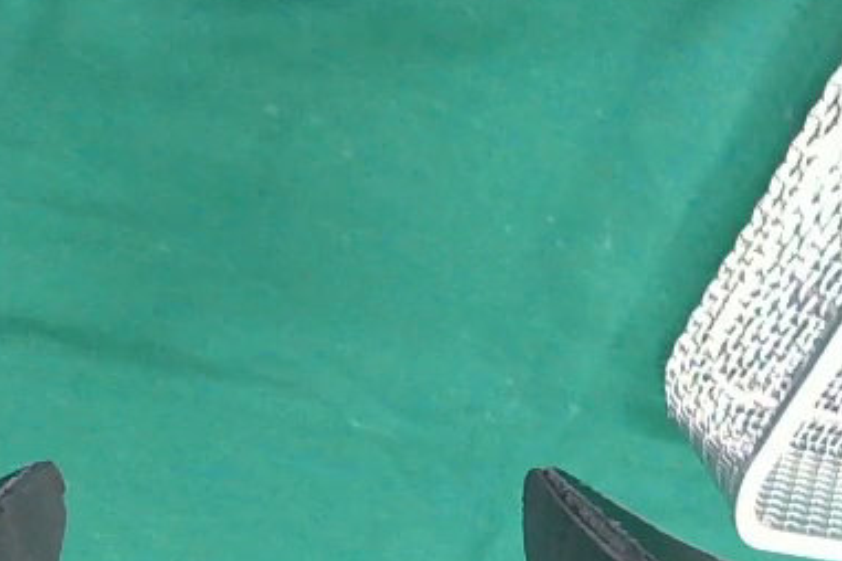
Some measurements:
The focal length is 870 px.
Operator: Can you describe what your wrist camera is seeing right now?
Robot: I see a mostly bare green surface that looks like cloth, with a few faint creases and pale specks. A white basket with a woven texture is partly in view on the right. Two dark gripper fingertips poke in along the bottom edge.
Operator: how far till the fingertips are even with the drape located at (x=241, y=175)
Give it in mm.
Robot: 123
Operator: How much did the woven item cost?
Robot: I can't tell its price from a photo.
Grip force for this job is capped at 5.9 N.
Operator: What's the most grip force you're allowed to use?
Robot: I'm allowed up to 5.9 N of grip force.
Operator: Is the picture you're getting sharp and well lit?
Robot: It's brightly lit but a bit soft and grainy, with some of the white areas looking washed out.
